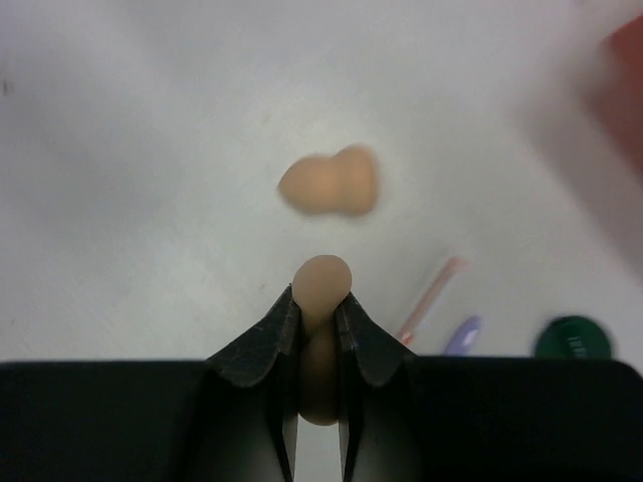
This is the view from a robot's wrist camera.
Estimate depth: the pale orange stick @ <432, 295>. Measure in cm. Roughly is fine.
Maybe 25 centimetres.

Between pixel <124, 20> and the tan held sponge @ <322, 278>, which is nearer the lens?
The tan held sponge @ <322, 278> is closer to the camera.

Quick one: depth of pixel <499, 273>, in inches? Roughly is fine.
The depth is 10 inches.

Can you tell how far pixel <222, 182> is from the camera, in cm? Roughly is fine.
24 centimetres or so.

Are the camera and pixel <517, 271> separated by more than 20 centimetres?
yes

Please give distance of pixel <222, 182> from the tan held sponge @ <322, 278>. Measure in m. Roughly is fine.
My estimate is 0.14 metres.

